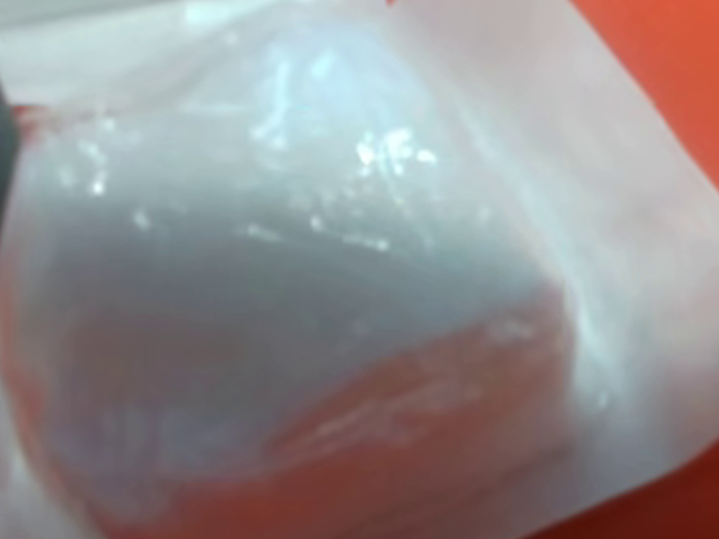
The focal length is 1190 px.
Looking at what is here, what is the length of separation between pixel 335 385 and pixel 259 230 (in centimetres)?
1.6

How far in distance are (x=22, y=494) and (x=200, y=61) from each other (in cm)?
4.9

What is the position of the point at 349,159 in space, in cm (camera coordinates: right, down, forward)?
(-0.1, -1.0, 11.5)

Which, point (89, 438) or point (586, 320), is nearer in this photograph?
point (89, 438)

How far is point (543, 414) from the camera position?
12.0 cm

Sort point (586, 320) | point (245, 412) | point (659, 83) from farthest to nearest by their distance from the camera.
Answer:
point (659, 83)
point (586, 320)
point (245, 412)

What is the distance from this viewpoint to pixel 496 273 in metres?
0.112

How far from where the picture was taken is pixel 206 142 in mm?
116

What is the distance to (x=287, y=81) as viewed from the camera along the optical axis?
4.68 inches

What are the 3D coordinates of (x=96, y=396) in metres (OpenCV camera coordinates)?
(-0.023, 0.011, 0.109)

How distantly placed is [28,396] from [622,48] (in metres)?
0.091

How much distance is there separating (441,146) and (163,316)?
3.2 centimetres

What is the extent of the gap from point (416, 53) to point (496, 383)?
0.172 ft

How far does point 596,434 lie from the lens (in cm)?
12.6

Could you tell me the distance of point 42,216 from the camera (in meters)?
0.114

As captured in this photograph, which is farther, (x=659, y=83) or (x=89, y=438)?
(x=659, y=83)

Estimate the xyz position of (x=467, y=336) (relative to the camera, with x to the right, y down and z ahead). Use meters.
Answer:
(0.010, 0.006, 0.110)

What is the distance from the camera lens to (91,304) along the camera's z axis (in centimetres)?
11.1

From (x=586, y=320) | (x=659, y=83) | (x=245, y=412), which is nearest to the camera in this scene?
(x=245, y=412)

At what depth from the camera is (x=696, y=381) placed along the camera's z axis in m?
0.126

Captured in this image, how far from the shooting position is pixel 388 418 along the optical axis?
110mm

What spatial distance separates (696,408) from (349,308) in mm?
41

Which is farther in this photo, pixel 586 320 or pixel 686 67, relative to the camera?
pixel 686 67
